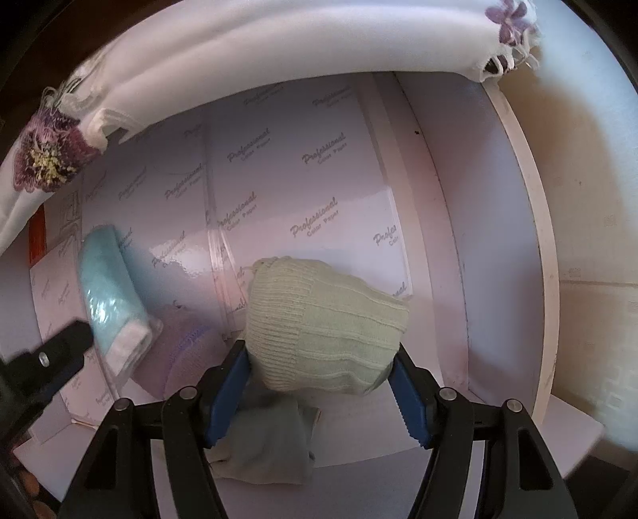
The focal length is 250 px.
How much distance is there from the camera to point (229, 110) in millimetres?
147

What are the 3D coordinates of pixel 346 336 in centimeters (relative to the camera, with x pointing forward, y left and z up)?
(9.8, -1.3, -2.5)

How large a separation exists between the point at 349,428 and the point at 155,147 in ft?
0.862

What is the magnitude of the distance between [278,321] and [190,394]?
0.046 metres

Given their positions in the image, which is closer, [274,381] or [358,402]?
[274,381]

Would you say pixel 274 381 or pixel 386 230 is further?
pixel 386 230

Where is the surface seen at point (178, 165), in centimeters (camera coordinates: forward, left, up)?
(14.7, 10.1, 8.1)

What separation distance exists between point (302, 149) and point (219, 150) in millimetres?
59

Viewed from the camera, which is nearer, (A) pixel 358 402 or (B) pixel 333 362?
(B) pixel 333 362

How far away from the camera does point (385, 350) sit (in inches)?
3.88

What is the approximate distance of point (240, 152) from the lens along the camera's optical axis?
0.147m

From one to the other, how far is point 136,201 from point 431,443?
0.226m

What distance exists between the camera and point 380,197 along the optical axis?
0.150 metres

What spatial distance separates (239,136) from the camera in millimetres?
147

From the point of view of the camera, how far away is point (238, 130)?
0.147m

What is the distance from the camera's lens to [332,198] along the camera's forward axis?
14.9cm

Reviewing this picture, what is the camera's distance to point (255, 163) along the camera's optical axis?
148 millimetres

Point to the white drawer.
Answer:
(518, 224)
